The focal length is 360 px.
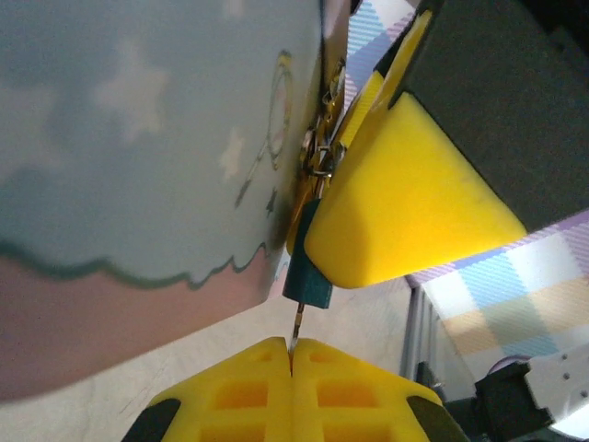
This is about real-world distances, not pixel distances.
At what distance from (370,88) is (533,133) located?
0.055 m

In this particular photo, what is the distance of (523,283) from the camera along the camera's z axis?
2.107 ft

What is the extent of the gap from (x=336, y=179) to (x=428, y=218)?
0.022 m

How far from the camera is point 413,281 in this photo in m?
0.709

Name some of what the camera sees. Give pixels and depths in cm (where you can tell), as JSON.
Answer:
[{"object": "thin key", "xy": [296, 323]}, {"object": "pastel tin box", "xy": [138, 120]}, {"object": "tiny dark teal padlock", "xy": [308, 284], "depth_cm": 9.0}]

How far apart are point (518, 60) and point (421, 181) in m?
0.029

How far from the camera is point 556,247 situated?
607 millimetres

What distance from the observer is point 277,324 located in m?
0.293

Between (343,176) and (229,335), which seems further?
(229,335)

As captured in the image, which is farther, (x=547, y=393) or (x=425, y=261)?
(x=547, y=393)

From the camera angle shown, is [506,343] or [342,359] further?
[506,343]

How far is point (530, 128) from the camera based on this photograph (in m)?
0.070

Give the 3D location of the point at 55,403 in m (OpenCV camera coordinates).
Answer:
(-0.098, 0.076, 0.150)

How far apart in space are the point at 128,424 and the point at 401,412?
0.521 ft

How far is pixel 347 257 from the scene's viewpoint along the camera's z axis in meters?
0.083

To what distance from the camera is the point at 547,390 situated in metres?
0.341

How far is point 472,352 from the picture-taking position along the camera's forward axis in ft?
2.340

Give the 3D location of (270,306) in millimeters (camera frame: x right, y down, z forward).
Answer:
(-16, 69, 296)
